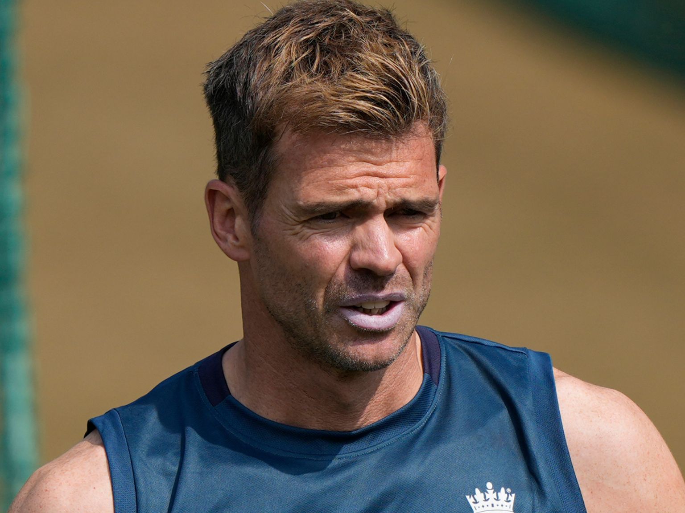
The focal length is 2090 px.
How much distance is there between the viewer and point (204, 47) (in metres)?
20.2

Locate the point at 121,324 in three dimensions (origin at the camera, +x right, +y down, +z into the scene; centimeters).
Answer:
(-158, 49, 1503)

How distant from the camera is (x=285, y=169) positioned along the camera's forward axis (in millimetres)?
5424

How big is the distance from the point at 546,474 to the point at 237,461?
822 mm

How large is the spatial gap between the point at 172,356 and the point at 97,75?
5.44 metres

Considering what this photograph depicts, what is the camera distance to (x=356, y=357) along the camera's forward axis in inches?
212

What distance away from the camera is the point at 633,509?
220 inches

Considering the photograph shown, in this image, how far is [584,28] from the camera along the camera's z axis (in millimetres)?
20393

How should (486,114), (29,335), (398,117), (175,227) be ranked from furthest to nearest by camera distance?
(486,114) > (175,227) > (29,335) > (398,117)

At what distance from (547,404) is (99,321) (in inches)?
374

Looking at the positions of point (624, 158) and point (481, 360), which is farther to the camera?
point (624, 158)

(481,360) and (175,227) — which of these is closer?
(481,360)

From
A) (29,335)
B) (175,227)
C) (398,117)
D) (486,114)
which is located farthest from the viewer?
(486,114)

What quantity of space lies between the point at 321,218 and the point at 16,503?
1.10 metres

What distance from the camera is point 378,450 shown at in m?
5.63

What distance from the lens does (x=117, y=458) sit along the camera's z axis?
17.9 feet

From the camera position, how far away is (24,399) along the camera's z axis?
973cm

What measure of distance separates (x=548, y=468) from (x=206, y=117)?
13770mm

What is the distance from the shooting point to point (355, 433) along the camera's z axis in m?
5.63

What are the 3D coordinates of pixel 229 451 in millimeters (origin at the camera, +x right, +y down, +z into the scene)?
(-303, 522, 5590)

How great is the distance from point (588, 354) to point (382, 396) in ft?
30.3

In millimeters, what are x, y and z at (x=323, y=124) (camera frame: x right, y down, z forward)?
(-47, -336, 5308)

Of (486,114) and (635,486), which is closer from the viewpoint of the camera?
(635,486)
